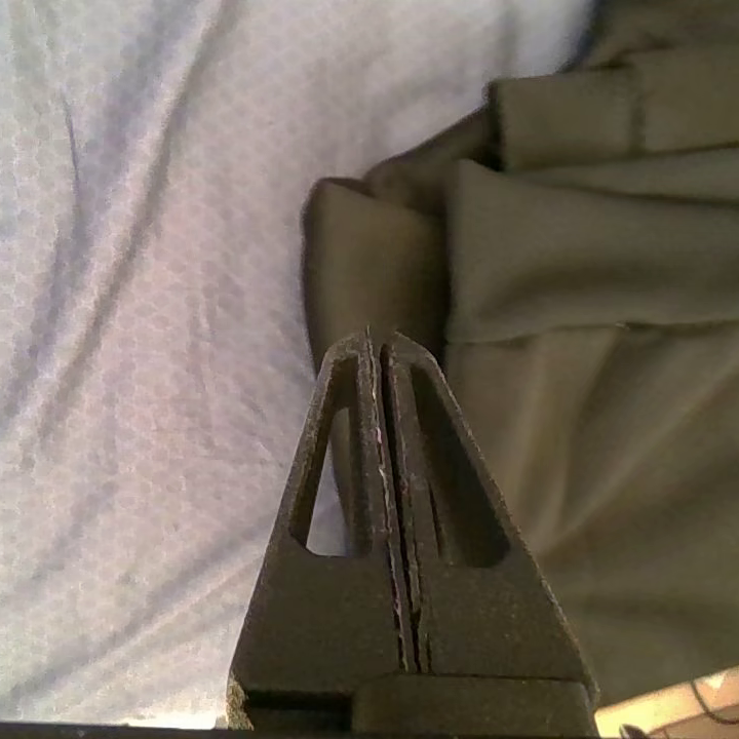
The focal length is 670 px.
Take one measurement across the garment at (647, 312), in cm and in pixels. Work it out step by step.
Physical size ≈ 30.2 cm
Endpoints: (631, 53), (670, 684)
Size in pixels = √((670 − 631)² + (684 − 53)²) = 632 px
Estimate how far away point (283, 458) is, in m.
0.286
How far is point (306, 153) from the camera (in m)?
0.269
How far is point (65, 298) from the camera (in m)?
0.245
